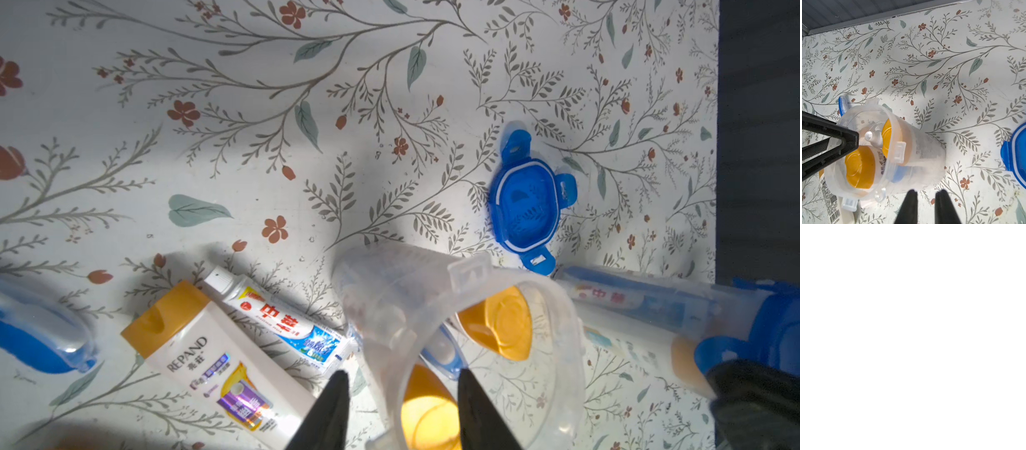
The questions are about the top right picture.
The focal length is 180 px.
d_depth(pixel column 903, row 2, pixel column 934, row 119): 14.8 centimeters
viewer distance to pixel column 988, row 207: 22.1 centimeters
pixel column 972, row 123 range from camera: 26.0 centimeters
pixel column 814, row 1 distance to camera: 53.5 centimeters
